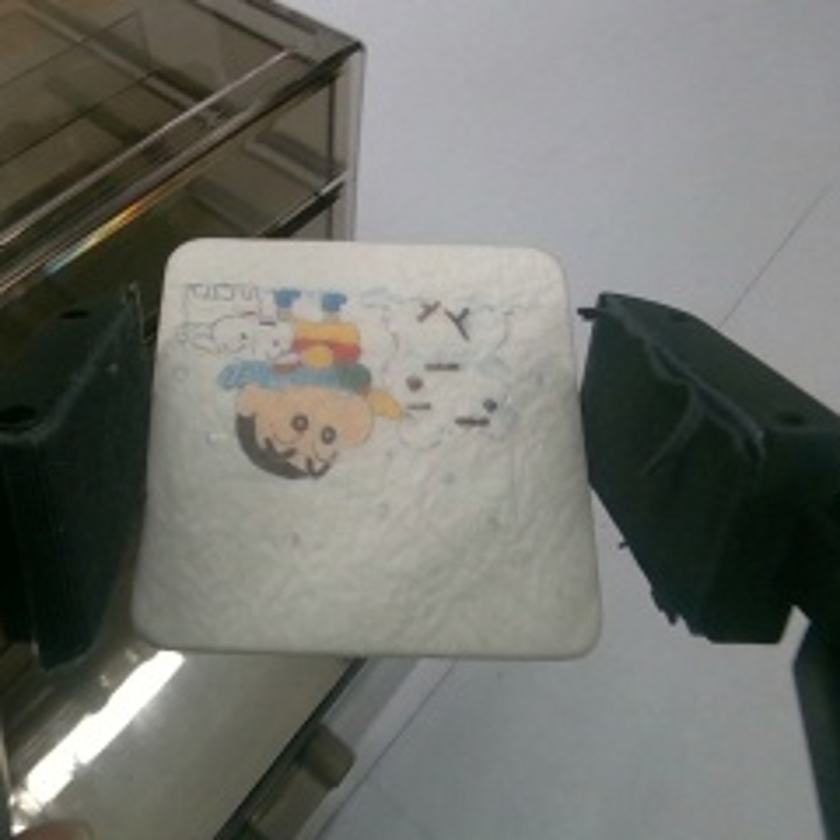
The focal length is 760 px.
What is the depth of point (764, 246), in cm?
26.8
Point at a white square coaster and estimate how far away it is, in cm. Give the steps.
Position in the image: (369, 509)
Endpoints: (152, 444), (582, 455)
Apparent span = sqrt((582 - 152)^2 + (455 - 444)^2) = 430 px
Physical span: about 5.1 cm
Distance = focal length * physical span / apparent span = 760 * 5.1 / 430 = 9.0 cm
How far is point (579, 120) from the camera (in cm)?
30.7
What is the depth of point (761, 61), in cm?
32.9
